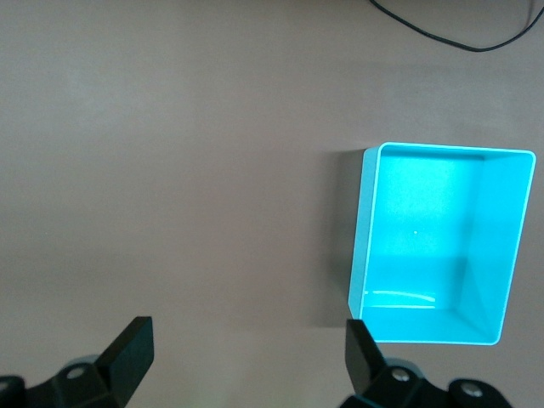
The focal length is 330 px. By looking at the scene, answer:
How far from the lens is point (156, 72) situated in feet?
1.74

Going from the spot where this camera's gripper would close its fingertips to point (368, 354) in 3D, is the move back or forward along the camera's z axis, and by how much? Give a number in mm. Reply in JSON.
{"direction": "back", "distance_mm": 47}

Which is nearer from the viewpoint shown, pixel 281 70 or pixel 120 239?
pixel 281 70

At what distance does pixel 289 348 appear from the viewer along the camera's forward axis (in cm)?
63.8

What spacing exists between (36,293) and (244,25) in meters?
0.60

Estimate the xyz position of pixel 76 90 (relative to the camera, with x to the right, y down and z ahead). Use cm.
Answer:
(-32.2, -18.7, 52.9)

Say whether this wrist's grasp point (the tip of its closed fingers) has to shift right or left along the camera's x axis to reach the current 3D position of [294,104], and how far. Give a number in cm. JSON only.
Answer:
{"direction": "right", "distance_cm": 4.5}

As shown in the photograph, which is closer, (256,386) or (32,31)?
(32,31)

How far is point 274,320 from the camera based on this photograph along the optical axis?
625mm

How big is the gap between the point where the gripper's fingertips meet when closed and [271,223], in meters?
0.42

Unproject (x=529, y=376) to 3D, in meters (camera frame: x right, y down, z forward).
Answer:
(0.518, 0.347, 0.663)

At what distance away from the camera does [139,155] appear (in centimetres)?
55.4

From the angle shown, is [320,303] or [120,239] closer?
[120,239]

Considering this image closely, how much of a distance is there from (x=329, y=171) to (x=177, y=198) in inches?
10.58

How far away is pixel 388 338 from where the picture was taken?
537 mm

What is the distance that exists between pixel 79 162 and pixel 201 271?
27.9 cm

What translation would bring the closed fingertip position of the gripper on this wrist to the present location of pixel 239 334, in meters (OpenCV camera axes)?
(-0.055, 0.187, 0.463)

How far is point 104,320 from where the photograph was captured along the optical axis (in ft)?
2.00

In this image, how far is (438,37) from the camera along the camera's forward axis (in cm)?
53.6

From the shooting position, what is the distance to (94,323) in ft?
2.00

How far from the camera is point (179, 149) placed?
1.821 feet

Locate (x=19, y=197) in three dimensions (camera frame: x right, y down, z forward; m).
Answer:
(-0.438, -0.013, 0.559)

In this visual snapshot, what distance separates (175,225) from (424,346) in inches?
20.98

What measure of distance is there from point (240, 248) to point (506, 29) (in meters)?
0.58

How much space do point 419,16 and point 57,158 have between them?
2.110ft
